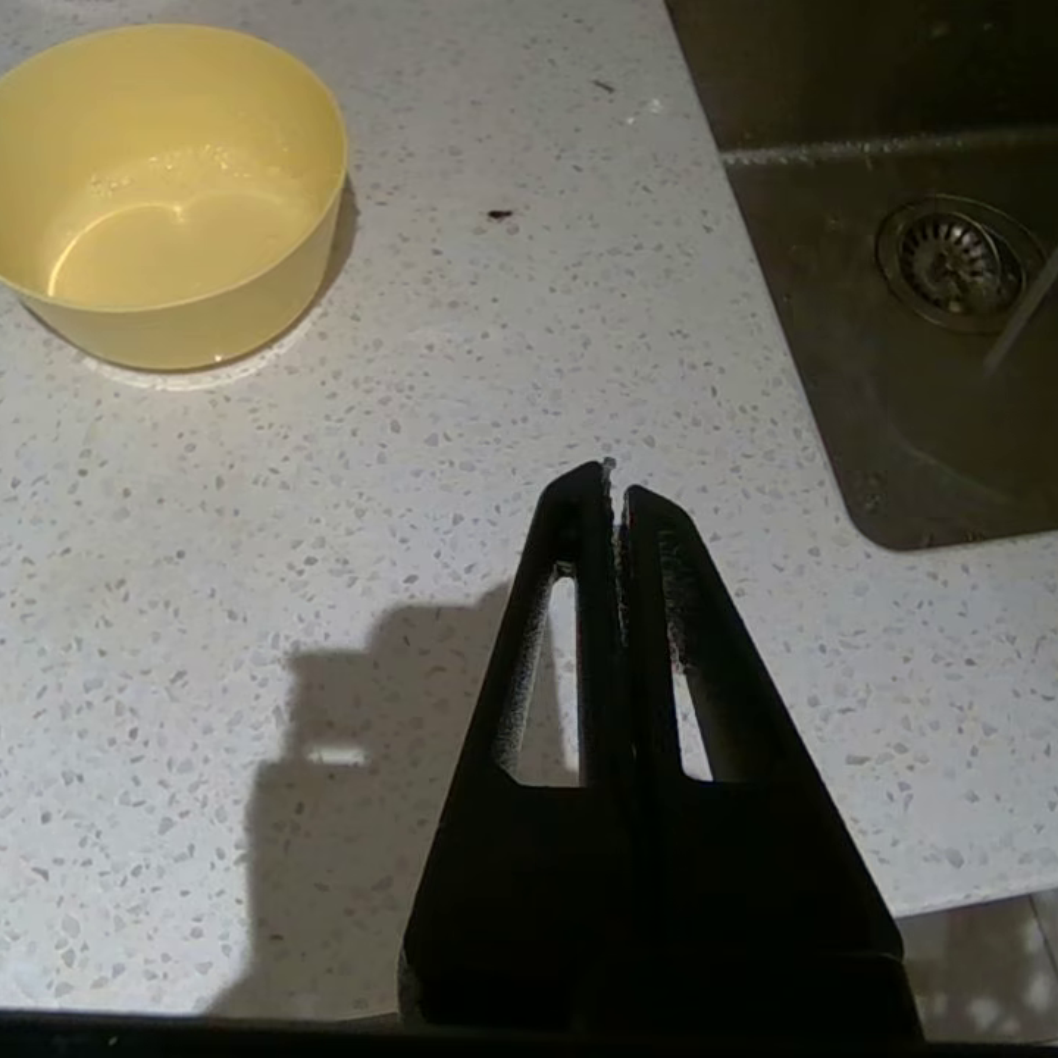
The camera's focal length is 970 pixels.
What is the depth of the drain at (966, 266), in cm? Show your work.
Actual size ≈ 9.8 cm
Opposite edges: (886, 220), (1017, 296)
Size in pixels = √((1017 − 886)² + (296 − 220)²) = 151 px
Depth = focal length × actual size ÷ size in pixels = 970 × 9.8 ÷ 151 = 63.0 cm
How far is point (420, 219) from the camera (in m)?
0.352
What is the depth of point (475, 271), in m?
0.343
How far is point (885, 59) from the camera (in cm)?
61.5
